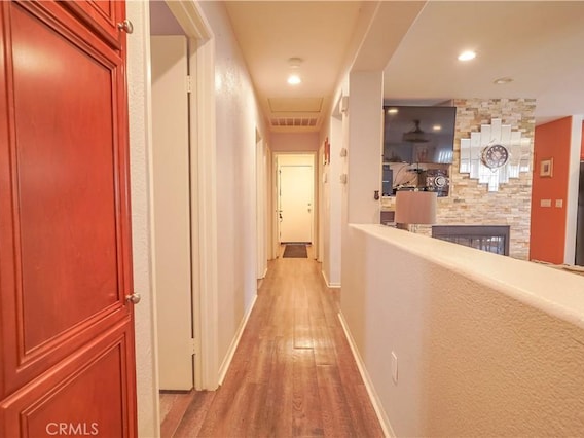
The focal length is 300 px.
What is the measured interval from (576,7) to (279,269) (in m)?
4.33

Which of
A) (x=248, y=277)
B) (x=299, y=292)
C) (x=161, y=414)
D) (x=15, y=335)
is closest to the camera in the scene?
(x=15, y=335)

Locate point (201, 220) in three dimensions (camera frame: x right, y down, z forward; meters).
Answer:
(-0.52, 0.01, 1.70)

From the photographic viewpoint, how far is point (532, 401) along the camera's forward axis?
0.54 meters

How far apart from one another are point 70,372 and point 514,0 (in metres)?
3.16

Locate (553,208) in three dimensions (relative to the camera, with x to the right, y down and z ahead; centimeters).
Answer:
(422, -17, 478)

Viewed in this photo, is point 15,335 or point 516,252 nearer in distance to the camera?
point 15,335

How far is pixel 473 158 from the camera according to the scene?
13.3ft

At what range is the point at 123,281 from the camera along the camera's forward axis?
89 centimetres

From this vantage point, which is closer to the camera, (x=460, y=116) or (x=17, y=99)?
(x=17, y=99)

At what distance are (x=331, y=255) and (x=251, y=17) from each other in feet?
9.13

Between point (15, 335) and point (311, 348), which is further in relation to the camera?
point (311, 348)

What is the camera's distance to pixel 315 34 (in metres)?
2.39

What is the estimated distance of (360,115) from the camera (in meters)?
2.31

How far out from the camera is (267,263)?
5285 mm

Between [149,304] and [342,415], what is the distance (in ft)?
3.88

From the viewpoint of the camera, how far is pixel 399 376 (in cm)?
127

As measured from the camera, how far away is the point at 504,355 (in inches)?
24.1

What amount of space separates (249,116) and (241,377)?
2.37 metres

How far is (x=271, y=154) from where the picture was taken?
5.56 m

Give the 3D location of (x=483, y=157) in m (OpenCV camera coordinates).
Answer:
(2.60, -0.83, 4.03)

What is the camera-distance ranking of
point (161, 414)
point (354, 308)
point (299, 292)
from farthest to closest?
point (299, 292) → point (354, 308) → point (161, 414)

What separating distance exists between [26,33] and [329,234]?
3.68 meters
